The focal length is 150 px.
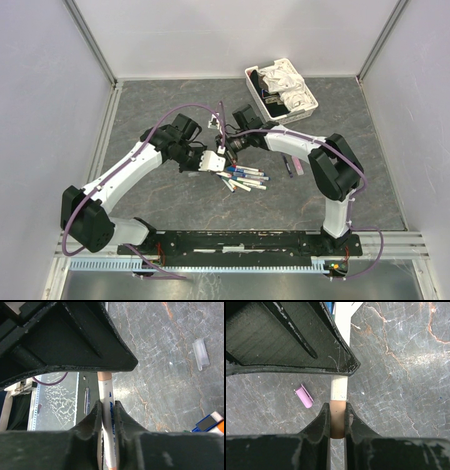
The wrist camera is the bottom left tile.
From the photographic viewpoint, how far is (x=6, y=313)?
78 mm

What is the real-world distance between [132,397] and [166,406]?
0.071m

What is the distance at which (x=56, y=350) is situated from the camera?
97 mm

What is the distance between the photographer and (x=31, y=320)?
8.2 cm

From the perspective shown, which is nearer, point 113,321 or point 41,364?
point 41,364

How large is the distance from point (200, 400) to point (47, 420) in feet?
1.770

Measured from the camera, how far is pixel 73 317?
3.77 inches

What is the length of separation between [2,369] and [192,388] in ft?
0.734

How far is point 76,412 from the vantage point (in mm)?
431

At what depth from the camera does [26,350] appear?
8.5cm

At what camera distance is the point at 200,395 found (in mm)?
210

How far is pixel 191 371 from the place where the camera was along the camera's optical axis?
0.223 m

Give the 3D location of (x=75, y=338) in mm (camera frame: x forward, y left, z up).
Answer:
(105, 25, 33)

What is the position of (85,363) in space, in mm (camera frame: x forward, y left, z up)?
(112, 20, 17)

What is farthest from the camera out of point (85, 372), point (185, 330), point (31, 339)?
point (85, 372)

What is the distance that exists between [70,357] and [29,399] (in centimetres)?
94.2

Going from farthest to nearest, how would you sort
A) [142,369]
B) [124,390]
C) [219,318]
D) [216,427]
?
[124,390]
[142,369]
[219,318]
[216,427]

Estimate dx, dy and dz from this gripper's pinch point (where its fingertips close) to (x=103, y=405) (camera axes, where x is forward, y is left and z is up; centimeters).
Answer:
(-1.1, 0.5, -0.1)

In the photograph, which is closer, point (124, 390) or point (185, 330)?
point (185, 330)

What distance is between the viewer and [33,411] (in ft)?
2.362

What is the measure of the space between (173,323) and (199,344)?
6.7cm

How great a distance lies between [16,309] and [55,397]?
0.511 metres

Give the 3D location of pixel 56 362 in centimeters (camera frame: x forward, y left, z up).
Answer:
(9.7, 3.6, 1.5)

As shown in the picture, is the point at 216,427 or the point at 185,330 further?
the point at 185,330

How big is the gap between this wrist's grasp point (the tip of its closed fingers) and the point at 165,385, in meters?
0.137

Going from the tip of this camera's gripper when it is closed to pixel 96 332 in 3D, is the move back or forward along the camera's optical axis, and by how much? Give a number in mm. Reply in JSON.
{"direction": "back", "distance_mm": 35}

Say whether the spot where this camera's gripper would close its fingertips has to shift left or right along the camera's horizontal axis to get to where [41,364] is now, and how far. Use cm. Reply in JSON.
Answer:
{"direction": "left", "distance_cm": 4.0}
